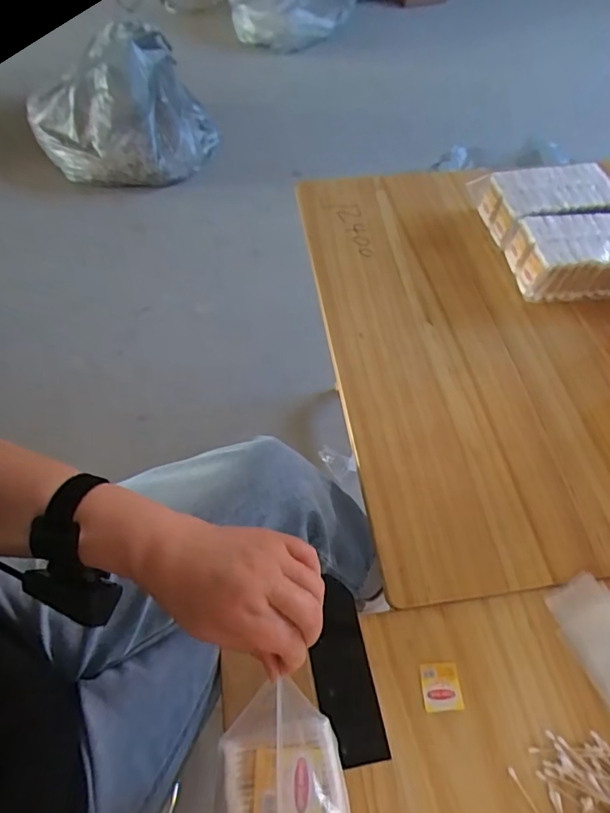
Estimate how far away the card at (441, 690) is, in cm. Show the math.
Edges: (441, 662), (441, 712)
Physical span ≈ 5.2 cm
Span in the image = 712 − 662 = 50 px
Focal length ≈ 500 px
Distance from the camera = focal length × physical span / span in the image = 500 × 5.2 / 50 = 52.0 cm
